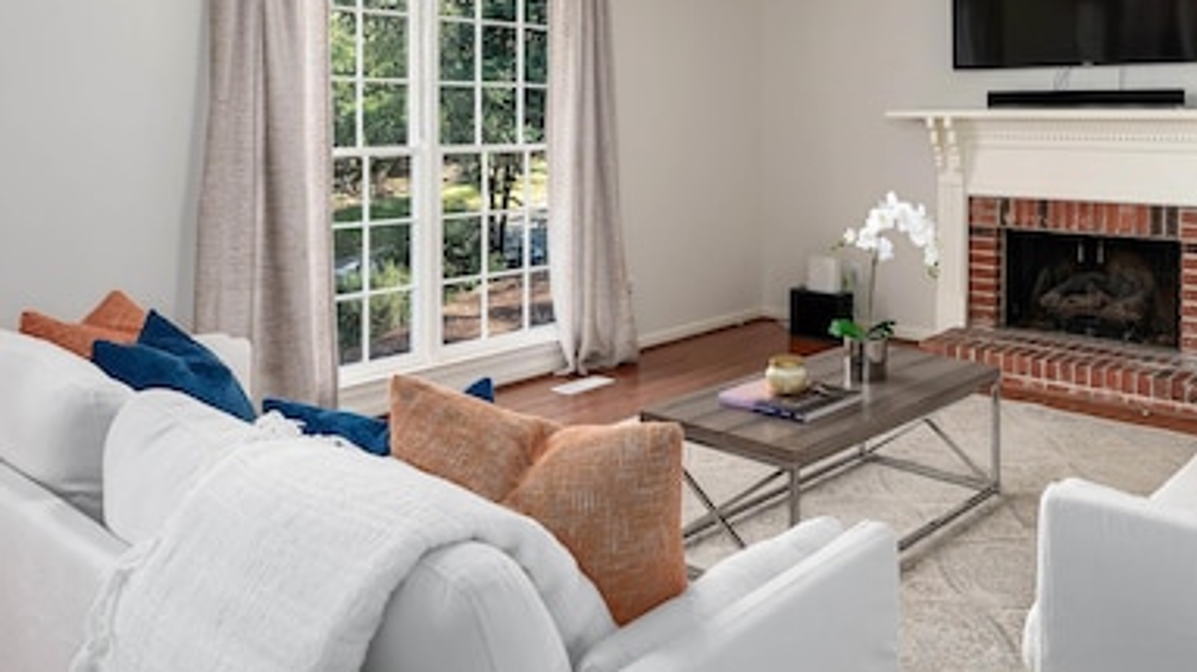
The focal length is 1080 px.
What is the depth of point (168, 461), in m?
1.586
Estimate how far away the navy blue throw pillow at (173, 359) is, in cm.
206.4
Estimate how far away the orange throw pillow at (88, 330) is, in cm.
249.2
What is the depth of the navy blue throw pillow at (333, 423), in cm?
186.0
